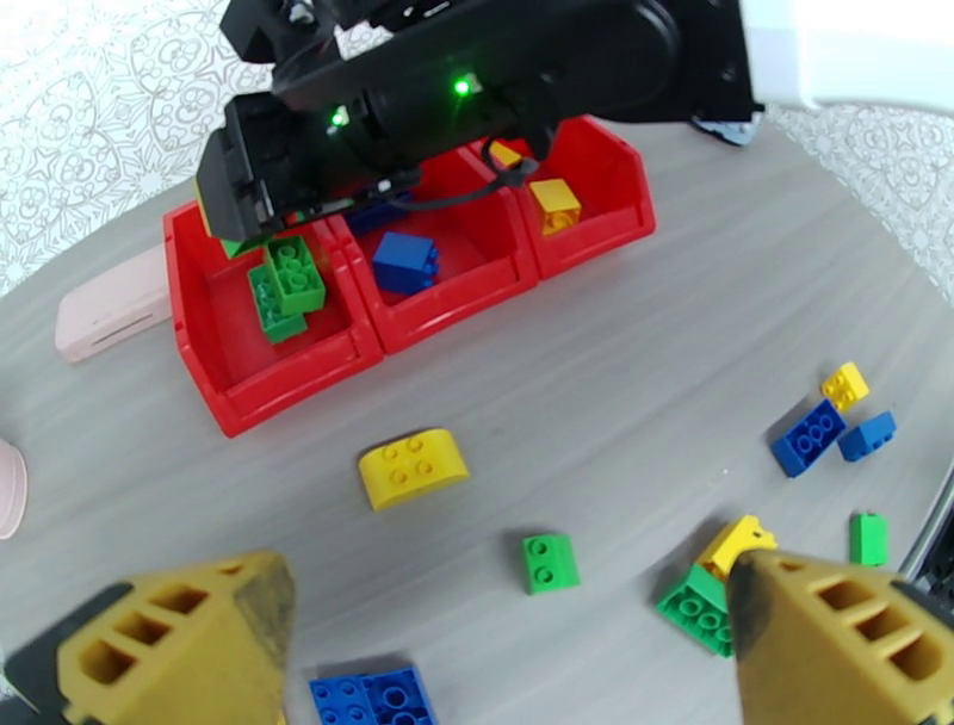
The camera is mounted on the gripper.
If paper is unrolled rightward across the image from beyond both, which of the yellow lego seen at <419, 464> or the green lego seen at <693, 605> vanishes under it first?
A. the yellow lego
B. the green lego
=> A.
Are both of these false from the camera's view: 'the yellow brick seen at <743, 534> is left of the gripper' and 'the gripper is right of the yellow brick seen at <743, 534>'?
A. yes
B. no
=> A.
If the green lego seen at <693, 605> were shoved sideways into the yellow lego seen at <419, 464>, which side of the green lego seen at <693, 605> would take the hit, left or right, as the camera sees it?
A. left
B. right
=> A.
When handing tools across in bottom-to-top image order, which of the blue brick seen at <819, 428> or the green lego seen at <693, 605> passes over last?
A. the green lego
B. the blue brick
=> B.
